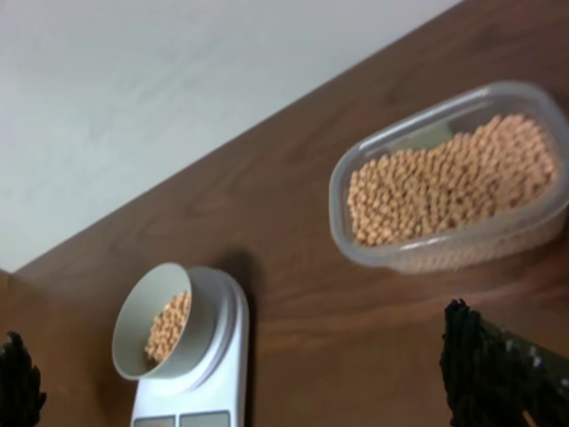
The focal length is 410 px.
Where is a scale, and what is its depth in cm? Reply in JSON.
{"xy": [191, 406], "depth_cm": 40.1}
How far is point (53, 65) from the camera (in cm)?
57.5
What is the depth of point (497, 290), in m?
0.289
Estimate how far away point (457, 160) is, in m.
0.316
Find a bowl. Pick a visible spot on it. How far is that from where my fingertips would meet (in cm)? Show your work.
Where the fingertips would meet: pixel (223, 365), depth ≈ 9.5 cm
Bowl: pixel (165, 281), depth ≈ 45.5 cm
Forward = object depth - fingertip depth = 45.5 - 9.5 = 36.0 cm
Right of the fingertips ≈ -6.5 cm
Down from the fingertips ≈ 3.9 cm
Straight-line distance = √(forward² + right² + down²) = √(36.0² + (-6.5)² + 3.9²) = 36.8 cm
